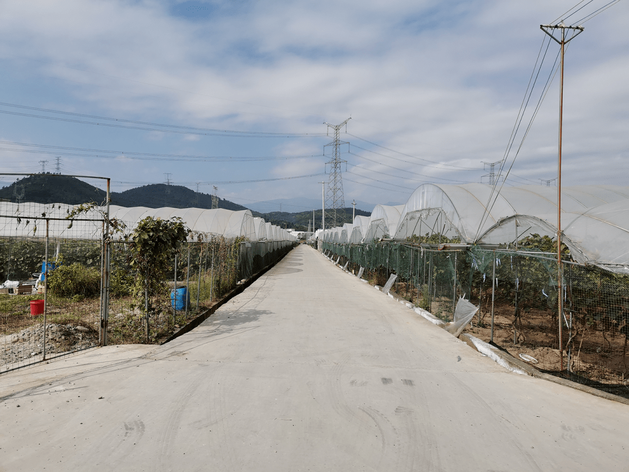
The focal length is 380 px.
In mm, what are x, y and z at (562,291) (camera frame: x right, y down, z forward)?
(4052, 907, 6195)

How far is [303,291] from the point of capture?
1561 centimetres

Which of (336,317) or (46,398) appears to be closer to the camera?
(46,398)

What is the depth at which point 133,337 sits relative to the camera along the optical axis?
7.51 metres

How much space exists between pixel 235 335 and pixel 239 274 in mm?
9361

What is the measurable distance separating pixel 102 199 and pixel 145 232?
3.18 feet

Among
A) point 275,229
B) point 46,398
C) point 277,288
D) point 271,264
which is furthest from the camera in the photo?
point 275,229

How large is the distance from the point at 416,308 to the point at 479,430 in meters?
7.78

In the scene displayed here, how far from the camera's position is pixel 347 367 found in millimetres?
6133

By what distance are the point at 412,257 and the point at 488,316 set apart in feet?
10.1

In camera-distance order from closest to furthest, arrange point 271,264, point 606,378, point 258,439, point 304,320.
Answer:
point 258,439, point 606,378, point 304,320, point 271,264

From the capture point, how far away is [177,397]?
481 centimetres

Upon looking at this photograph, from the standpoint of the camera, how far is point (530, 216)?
28.1 feet

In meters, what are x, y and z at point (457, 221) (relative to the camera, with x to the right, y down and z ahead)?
(5.34, -0.55, 14.19)

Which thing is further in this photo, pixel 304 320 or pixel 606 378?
pixel 304 320

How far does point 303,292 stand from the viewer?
15414 millimetres

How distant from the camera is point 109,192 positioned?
682 centimetres

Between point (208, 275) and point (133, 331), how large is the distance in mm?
7687

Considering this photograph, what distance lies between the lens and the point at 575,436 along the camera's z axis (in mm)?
4055

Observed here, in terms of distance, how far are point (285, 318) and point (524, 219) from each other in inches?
252

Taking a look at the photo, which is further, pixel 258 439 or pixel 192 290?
pixel 192 290

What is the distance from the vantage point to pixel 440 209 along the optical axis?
15.4m

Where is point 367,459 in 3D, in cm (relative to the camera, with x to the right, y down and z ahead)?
(49, 207, 353)
